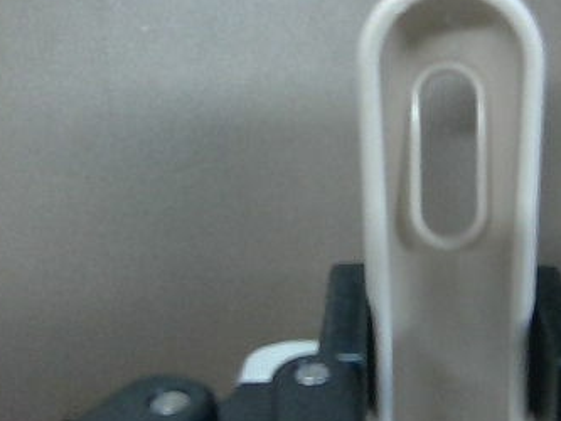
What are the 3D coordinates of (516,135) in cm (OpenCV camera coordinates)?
(4.5, -1.4, 14.6)

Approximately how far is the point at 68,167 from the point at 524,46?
13.6 cm

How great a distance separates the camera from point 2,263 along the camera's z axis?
0.234m

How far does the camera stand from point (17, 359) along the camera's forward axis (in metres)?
0.236

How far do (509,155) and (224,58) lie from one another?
0.094 meters

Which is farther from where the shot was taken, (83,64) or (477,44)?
(83,64)

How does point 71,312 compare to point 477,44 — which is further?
point 71,312

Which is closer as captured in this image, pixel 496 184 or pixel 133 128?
pixel 496 184

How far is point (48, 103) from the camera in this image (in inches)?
8.91

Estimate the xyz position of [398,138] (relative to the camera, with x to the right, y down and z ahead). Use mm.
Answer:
(23, -14, 156)

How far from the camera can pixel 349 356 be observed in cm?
11.9

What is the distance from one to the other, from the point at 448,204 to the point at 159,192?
79 millimetres

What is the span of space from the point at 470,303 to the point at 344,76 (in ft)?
0.256

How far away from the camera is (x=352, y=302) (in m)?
0.139

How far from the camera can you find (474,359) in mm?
158

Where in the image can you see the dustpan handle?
(450,236)

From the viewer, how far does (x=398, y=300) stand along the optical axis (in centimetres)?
16.2

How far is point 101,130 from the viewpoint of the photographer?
22.4 cm
